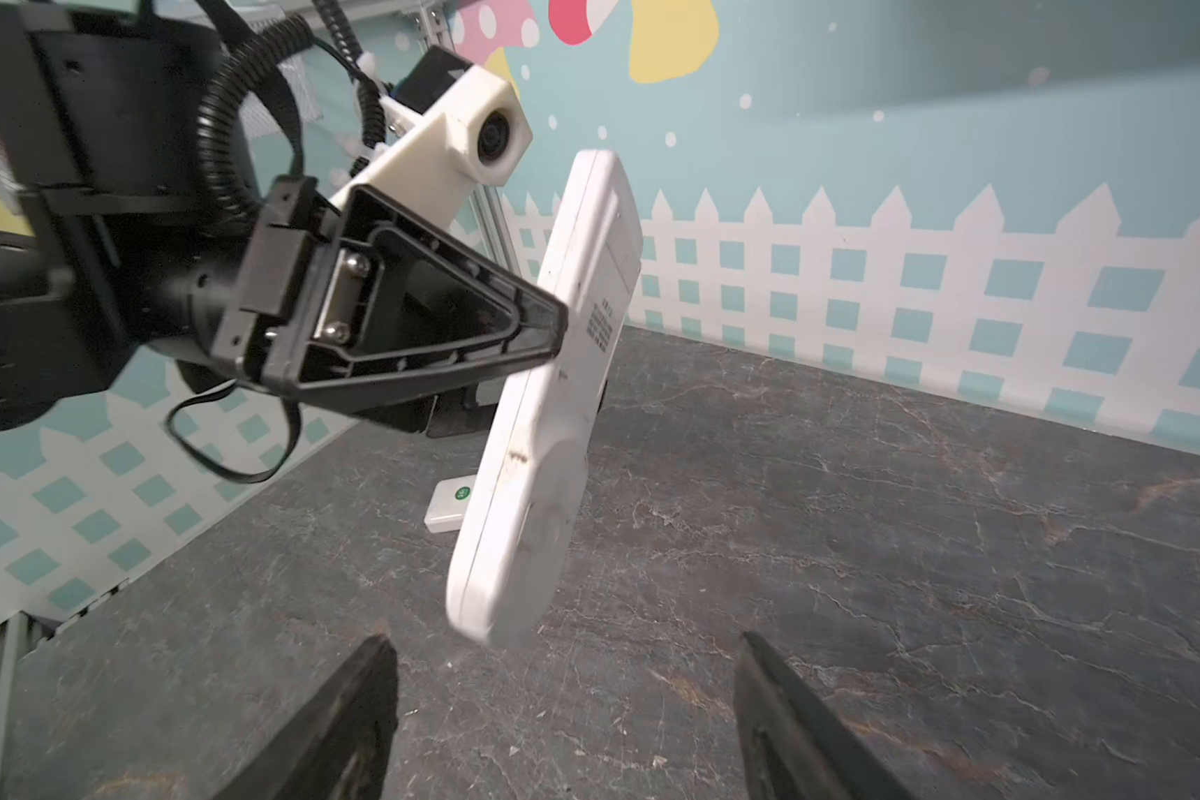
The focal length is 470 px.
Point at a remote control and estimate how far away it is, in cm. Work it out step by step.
Location: (543, 405)
Edge pixels: (474, 641), (628, 181)
Size in pixels = sqrt((628 - 474)^2 + (641 - 181)^2) = 485 px
Actual size: about 14.1 cm
Depth = focal length * actual size / size in pixels = 470 * 14.1 / 485 = 13.7 cm
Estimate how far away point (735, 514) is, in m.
0.378
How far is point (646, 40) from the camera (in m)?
0.479
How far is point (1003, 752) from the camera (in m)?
0.234
